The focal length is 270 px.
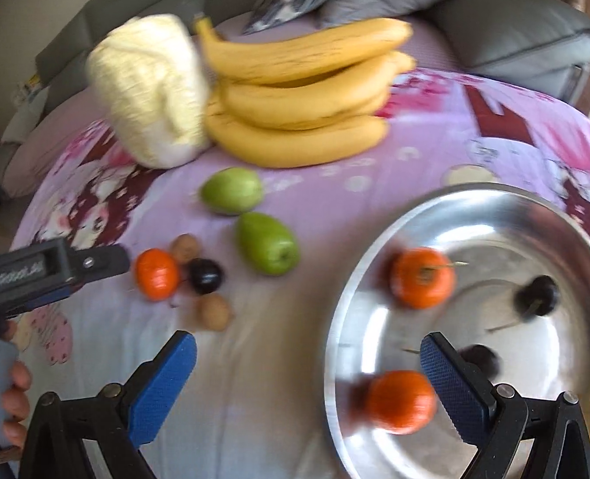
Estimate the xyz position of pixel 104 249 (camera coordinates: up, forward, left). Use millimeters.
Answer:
(-4, 128, 111)

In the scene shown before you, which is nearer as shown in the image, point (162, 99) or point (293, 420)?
point (293, 420)

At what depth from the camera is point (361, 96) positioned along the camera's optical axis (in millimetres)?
195

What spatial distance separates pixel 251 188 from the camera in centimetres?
20.6

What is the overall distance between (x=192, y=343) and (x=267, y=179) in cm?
16.7

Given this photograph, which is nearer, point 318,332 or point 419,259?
point 419,259

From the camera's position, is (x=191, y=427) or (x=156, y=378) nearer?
(x=156, y=378)

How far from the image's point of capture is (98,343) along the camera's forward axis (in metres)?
0.19

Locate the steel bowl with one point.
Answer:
(559, 240)

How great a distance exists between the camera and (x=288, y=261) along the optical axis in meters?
0.17

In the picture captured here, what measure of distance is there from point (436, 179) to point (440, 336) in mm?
148

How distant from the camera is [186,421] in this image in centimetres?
14.7

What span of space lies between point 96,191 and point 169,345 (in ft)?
1.06

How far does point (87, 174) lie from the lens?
32.2 centimetres

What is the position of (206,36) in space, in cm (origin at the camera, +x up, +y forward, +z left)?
(17.9, 17.8, 7.9)

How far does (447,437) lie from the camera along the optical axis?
11.2 cm

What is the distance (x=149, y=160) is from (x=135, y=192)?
0.171 feet

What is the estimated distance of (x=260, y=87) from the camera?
0.20m
